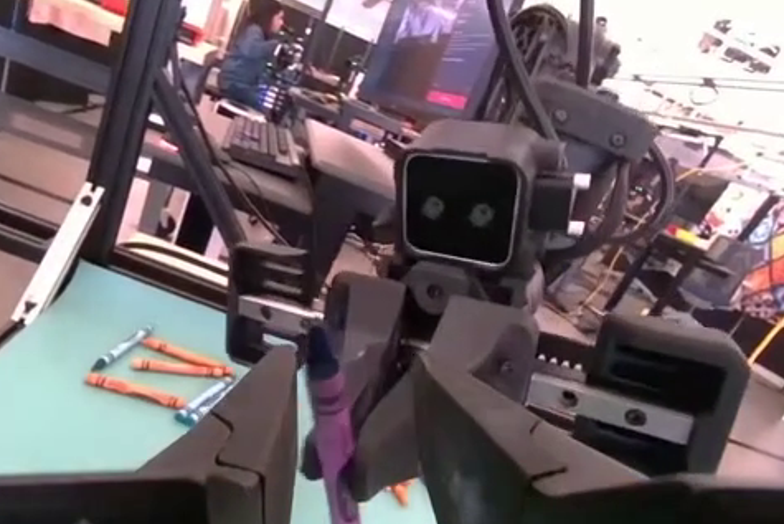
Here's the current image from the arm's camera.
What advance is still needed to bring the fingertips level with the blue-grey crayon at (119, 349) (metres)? That'd be 0.337 m.
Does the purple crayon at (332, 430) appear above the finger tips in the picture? No.
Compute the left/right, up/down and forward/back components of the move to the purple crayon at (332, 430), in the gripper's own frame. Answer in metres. The TCP reaches the purple crayon at (332, 430) after a tool-frame translation of 0.006 m to the left, 0.022 m down and 0.011 m forward.
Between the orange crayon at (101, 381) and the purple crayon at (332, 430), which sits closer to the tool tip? The closer one is the purple crayon.
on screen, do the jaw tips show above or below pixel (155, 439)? The jaw tips appear above pixel (155, 439) in the picture.
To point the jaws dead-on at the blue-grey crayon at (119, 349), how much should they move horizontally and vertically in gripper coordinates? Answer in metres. You'd move 0.187 m to the left and 0.172 m down.
